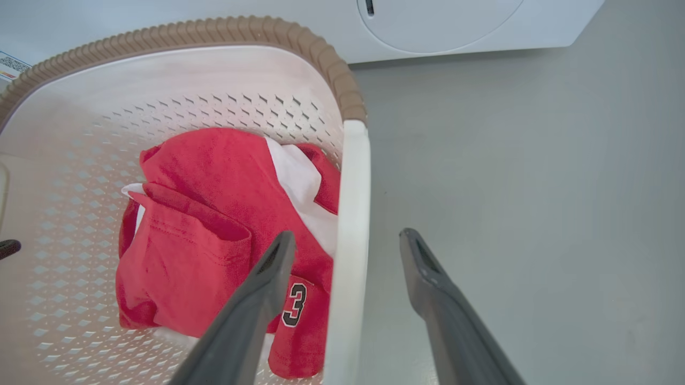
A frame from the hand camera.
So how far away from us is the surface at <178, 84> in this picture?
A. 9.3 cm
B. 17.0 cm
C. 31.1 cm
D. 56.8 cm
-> B.
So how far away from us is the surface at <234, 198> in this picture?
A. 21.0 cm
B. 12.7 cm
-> A.
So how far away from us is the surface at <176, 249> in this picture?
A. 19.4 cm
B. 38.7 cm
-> A.
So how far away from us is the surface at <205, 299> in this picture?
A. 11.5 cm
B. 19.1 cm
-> B.
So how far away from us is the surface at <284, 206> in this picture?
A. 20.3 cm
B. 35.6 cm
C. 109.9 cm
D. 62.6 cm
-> A.
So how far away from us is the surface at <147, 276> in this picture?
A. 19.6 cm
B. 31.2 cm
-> A.
